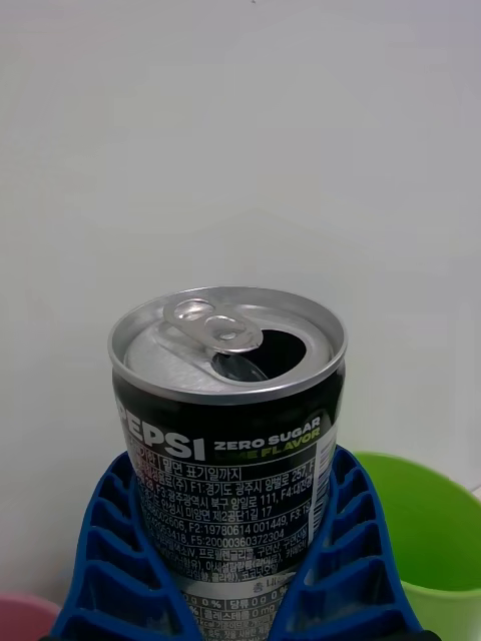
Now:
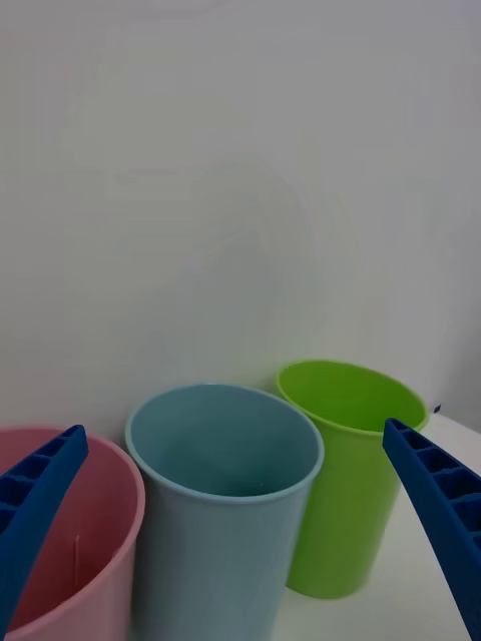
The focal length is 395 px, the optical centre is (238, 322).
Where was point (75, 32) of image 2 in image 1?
[28, 96]
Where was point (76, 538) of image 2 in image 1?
out of view
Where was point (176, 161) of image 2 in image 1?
[171, 241]
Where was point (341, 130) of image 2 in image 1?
[380, 183]
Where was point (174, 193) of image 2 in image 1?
[170, 280]
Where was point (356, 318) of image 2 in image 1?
[401, 395]
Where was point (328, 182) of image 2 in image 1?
[365, 245]
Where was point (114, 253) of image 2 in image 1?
[92, 361]
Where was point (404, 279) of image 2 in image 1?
[457, 344]
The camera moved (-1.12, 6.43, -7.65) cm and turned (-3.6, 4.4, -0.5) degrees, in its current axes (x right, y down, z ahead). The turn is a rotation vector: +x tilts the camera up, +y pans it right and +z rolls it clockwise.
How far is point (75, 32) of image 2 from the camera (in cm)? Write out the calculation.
Same point in image 1: (28, 96)
Lens distortion: small
Without the rotation = (28, 96) rotated by (3.6, -4.4, 0.5) degrees = (-20, 48)
Shift in x = -20 - 75 = -95 px
Pixels from centre = -20 - 238 = -258 px
Depth = (focal length · move right - pixels from centre · move ahead) / shift = (395 · (-1.12) - (-258) · (-7.65)) / (-95) = (-442.4 - 1973.7) / (-95) = -2416.1 / (-95) = 25.4 cm
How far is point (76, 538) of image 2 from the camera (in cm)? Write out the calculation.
Same point in image 1: out of view, so can't triangulate
Estimated depth ≈ 31.8 cm
